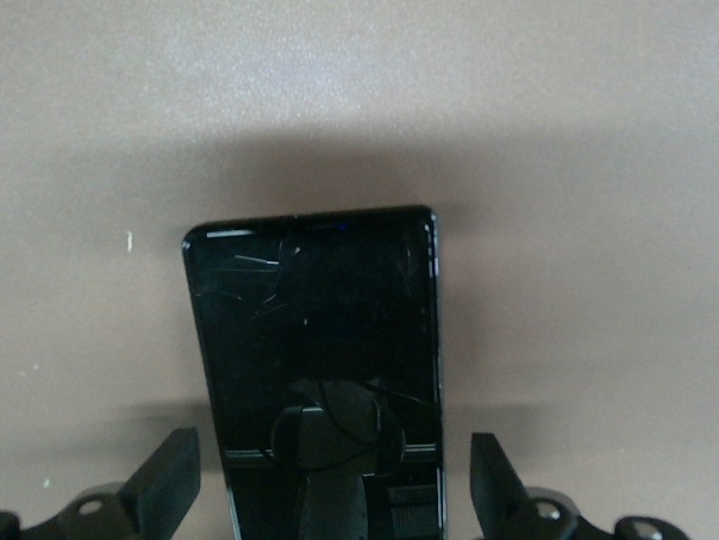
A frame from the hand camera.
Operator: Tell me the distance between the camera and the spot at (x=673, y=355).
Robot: Somewhere near 0.150 m.
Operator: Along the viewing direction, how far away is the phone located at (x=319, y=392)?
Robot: Depth: 0.134 m.
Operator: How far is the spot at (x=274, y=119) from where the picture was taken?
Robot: Maybe 0.128 m.
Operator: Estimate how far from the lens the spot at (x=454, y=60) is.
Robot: It's about 0.125 m away.
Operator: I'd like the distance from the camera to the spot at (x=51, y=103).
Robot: Approximately 0.126 m.
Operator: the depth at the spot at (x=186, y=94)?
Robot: Roughly 0.126 m.
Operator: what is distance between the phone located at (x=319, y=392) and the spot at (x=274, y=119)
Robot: It comes to 0.078 m.
